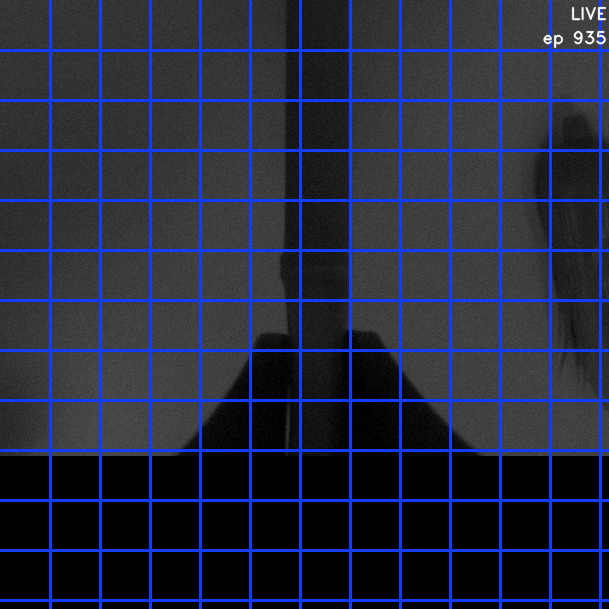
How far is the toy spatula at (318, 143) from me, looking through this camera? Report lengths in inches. 4.3
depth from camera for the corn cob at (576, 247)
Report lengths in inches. 14.0
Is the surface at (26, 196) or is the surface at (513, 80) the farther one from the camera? surface at (513, 80)
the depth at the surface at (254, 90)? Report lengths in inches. 13.2
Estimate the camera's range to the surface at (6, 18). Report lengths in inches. 12.2
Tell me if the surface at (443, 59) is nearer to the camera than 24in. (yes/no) yes
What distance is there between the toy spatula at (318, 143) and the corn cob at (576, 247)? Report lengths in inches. 11.6
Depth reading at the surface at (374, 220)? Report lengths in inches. 14.2
